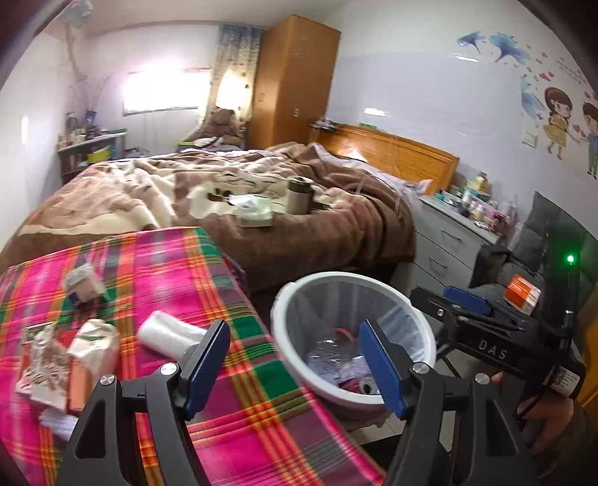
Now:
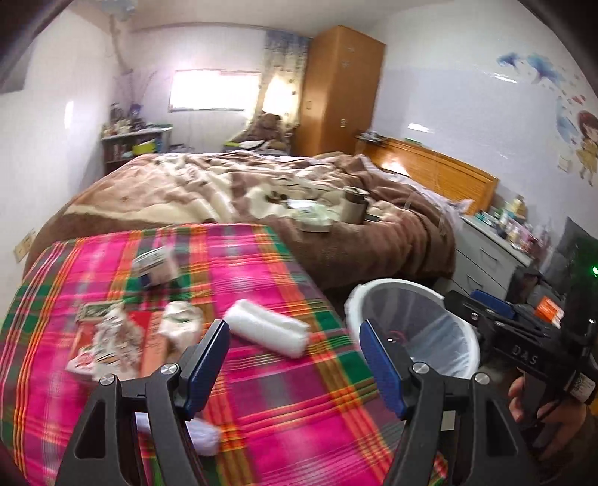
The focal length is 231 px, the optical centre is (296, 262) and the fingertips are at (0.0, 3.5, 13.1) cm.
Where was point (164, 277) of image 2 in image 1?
[90, 294]
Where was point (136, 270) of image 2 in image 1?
[65, 289]
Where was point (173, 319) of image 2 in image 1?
[86, 338]
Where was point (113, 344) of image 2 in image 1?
[40, 365]
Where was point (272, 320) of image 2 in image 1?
[182, 331]
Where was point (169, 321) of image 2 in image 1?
[82, 340]
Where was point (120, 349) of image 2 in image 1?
[48, 369]
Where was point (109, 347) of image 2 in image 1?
[37, 368]
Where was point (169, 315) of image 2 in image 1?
[82, 334]
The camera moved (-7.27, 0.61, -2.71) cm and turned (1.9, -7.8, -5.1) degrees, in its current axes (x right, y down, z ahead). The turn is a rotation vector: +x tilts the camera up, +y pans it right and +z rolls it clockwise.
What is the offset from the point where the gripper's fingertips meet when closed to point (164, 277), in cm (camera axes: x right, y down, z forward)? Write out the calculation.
In image 1: (90, 294)
Lens distortion: too large to triangulate
Estimated depth ≈ 28.4 cm
Right of the camera ≈ -18.5 cm
Down from the camera ≈ 2.2 cm
From the fingertips = (right, down, depth) - fingertips = (-18.5, 2.2, 28.4) - (0.0, 3.5, 13.1) = (-18.5, -1.3, 15.3) cm
If I closed now, would that point be between the fingertips? no
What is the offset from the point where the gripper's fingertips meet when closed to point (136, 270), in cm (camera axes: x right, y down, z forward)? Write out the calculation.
In image 1: (65, 289)
Lens distortion: too large to triangulate
Estimated depth ≈ 25.6 cm
Right of the camera ≈ -21.7 cm
Down from the camera ≈ 1.1 cm
From the fingertips = (right, down, depth) - fingertips = (-21.7, 1.1, 25.6) - (0.0, 3.5, 13.1) = (-21.7, -2.4, 12.5) cm
If I closed now, would that point be between the fingertips? no
